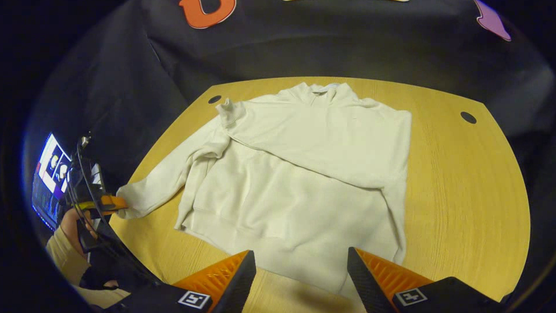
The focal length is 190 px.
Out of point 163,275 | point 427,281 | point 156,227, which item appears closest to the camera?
point 427,281

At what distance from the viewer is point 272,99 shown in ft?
1.742

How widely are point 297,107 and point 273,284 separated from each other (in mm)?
447

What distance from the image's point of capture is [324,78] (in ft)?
1.884

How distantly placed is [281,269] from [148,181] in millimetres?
439

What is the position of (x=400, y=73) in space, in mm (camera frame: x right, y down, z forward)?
(374, -320, 445)

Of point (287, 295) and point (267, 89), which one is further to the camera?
point (267, 89)

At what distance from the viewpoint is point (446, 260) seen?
0.462 ft

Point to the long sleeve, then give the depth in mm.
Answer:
(161, 183), 403 mm

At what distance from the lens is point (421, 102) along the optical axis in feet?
1.296

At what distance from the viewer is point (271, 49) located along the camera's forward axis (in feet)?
1.806

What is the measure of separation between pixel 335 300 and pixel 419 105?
540mm

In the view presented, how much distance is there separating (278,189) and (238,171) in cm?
9.7

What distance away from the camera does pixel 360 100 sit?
438 millimetres

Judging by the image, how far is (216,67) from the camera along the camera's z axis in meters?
0.693

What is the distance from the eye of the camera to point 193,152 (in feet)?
1.273

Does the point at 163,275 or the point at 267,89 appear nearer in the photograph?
the point at 163,275

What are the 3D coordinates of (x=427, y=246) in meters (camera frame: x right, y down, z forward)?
(0.211, 0.143, 0.171)
